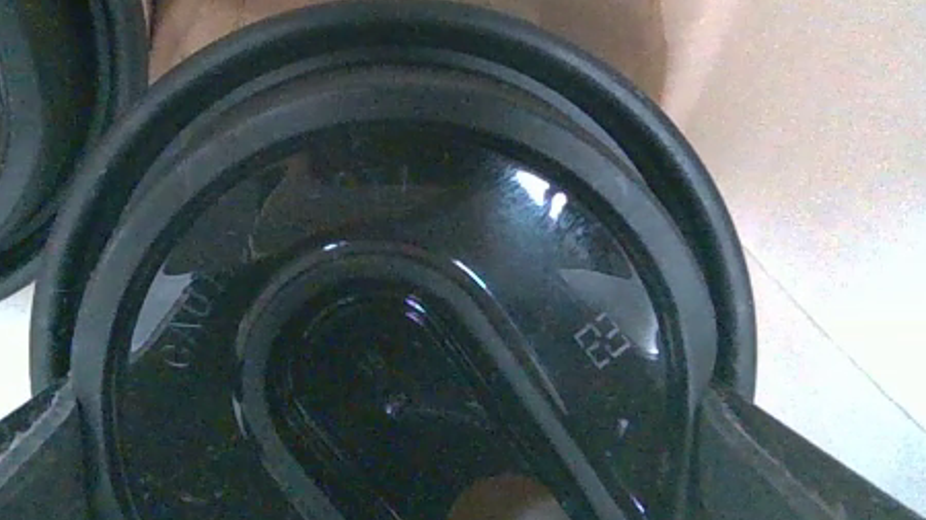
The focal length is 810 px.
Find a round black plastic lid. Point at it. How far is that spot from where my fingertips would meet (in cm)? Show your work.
Where the fingertips would meet: pixel (385, 422), depth ≈ 9.6 cm
Round black plastic lid: pixel (381, 313), depth ≈ 8.9 cm
Forward = object depth − fingertip depth = 8.9 − 9.6 = -0.7 cm
Right of the fingertips ≈ -0.1 cm
Down from the fingertips ≈ -1.4 cm
Straight-line distance = √(forward² + right² + down²) = √((-0.7)² + (-0.1)² + (-1.4)²) = 1.6 cm
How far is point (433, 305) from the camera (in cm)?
8.8
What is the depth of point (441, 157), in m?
0.088
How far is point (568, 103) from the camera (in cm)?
10.0
